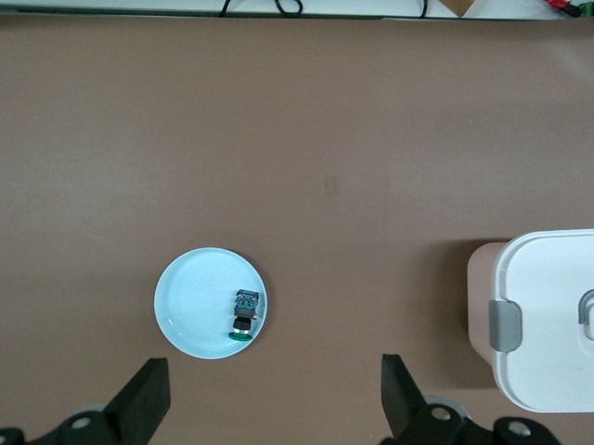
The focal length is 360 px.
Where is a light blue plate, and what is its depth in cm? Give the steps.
Position in the image: (189, 301)
Edge pixels: (154, 303), (266, 303)
Span in pixels = 266 - 154 = 112 px
Actual span ≈ 18.5 cm
Depth = focal length · actual span / span in pixels = 360 · 18.5 / 112 = 59.5 cm
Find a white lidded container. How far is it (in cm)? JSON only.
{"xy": [548, 324], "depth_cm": 46.3}
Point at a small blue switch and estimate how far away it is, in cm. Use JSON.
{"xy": [245, 312], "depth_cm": 57.6}
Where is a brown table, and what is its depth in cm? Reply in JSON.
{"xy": [354, 139], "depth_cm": 60.6}
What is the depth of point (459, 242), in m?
0.611
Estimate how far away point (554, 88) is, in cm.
60.9
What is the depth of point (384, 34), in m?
0.604
